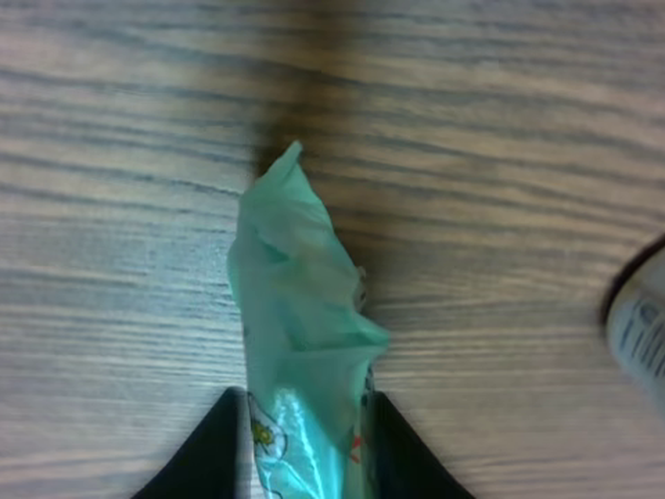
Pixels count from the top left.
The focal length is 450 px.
**How far does the spot at (x=265, y=397) lie from the point of view of this shot?
A: 10.8cm
B: 7.4cm**
B

**Find the distance between the spot at (x=312, y=297) and the camera.
A: 8.3cm
B: 23.3cm
C: 13.9cm
D: 39.1cm**
A

**depth of the spot at (x=25, y=140)
A: 5.1cm
B: 11.2cm
C: 16.7cm
D: 7.5cm**
B

**What's the z-distance of the spot at (x=147, y=275) from the camera?
A: 7.5cm
B: 25.6cm
C: 13.8cm
D: 4.0cm**
C

**How far is the spot at (x=39, y=370) from me, looking through this camera?
A: 15.7cm
B: 9.9cm**
A

**What's the distance to the spot at (x=637, y=272) from the camera position?
A: 14.7cm
B: 7.1cm**
A

